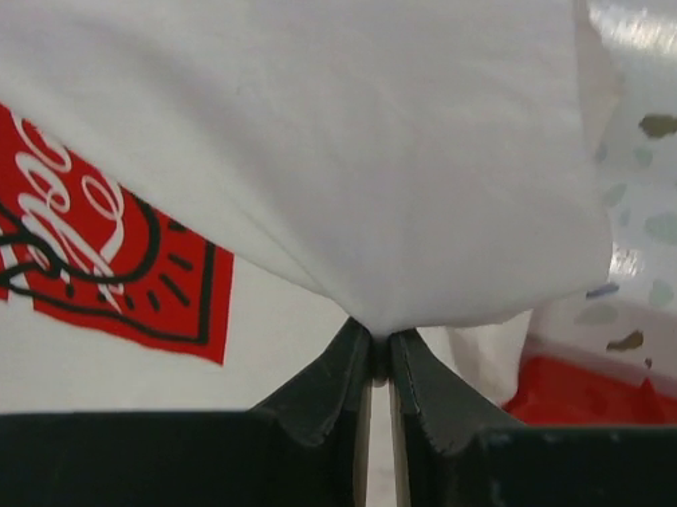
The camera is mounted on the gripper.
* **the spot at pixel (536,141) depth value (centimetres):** 21.1
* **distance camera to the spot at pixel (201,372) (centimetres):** 34.8
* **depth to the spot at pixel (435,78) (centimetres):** 21.1
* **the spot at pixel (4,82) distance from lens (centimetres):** 21.9
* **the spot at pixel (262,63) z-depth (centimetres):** 21.2
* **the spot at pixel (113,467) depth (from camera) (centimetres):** 3.3
